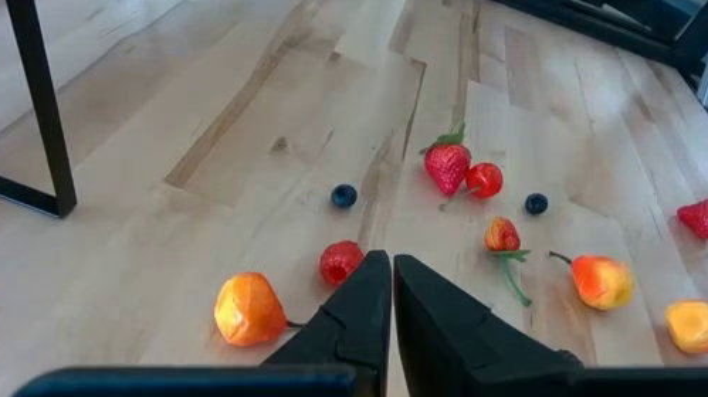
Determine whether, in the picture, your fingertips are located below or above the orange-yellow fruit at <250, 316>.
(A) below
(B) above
B
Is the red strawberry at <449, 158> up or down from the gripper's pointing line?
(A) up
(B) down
B
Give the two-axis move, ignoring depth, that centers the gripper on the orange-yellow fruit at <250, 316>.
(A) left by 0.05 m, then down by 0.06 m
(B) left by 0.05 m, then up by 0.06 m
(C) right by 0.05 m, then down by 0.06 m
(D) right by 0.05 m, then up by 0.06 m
A
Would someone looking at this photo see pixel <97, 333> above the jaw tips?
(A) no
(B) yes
A
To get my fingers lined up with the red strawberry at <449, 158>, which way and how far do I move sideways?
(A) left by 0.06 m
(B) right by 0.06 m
B
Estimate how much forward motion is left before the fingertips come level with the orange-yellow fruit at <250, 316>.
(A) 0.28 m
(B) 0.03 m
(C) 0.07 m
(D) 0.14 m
C
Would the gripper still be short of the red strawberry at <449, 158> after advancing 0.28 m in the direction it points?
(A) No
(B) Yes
A
